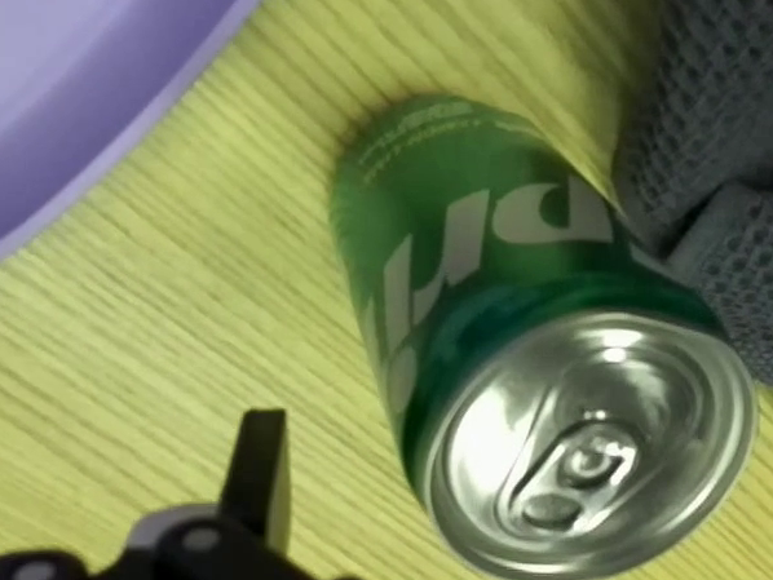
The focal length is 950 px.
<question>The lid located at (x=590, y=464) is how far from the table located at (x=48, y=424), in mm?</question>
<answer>Close to 157 mm.</answer>
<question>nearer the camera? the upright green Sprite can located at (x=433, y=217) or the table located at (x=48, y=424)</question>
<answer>The upright green Sprite can, by the look of it.</answer>
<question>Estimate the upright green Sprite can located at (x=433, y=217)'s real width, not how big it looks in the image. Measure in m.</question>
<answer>Close to 0.05 m.</answer>
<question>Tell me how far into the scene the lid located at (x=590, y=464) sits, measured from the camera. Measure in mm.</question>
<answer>Around 157 mm.</answer>
